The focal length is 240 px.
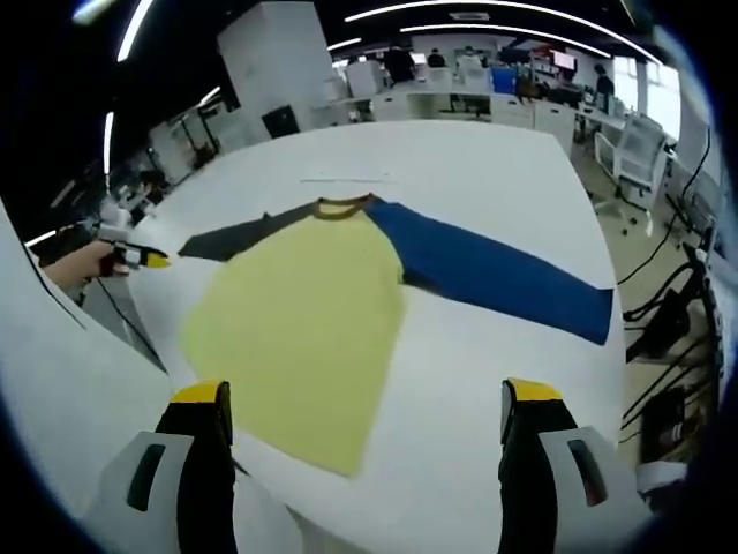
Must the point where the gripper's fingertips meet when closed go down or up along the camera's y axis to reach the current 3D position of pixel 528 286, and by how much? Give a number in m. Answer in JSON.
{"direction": "up", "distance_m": 0.044}

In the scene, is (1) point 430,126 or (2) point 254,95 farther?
(2) point 254,95

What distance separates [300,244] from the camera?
0.426 m

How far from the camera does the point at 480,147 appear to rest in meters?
0.576

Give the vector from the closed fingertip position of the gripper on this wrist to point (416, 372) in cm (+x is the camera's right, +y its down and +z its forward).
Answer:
(4.1, 4.1, 10.4)

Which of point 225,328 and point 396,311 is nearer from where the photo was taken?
point 396,311

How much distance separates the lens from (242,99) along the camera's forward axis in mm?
2444

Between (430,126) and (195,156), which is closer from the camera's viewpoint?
(430,126)

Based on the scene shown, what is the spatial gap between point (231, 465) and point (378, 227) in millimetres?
382

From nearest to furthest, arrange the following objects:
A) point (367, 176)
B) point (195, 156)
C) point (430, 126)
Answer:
point (367, 176), point (430, 126), point (195, 156)

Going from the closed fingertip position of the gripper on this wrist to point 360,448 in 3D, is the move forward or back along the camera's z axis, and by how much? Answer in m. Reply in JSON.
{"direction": "forward", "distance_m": 0.062}

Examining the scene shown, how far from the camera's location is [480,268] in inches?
11.66

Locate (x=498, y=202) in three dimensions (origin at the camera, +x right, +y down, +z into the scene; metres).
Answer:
(0.244, -0.138, 0.387)

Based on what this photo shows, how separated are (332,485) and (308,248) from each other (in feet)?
1.154

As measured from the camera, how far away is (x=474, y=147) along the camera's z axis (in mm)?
583

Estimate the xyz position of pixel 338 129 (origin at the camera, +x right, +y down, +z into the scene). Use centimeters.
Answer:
(-13.1, -71.0, 102.0)

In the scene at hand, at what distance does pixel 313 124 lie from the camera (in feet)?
8.493

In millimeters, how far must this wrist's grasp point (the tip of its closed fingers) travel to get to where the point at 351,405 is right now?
122

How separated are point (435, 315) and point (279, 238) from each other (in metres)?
0.333

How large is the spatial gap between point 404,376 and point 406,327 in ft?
0.195

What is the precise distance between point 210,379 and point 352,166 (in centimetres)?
59.7

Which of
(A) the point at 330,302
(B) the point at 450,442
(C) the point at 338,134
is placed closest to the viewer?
(B) the point at 450,442

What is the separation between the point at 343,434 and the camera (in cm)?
20.2

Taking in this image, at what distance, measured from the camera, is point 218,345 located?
0.309 m

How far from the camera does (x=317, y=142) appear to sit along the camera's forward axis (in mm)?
929

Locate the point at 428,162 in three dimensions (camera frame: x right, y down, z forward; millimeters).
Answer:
(158, -291, 554)

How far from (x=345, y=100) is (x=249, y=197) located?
2.153 metres
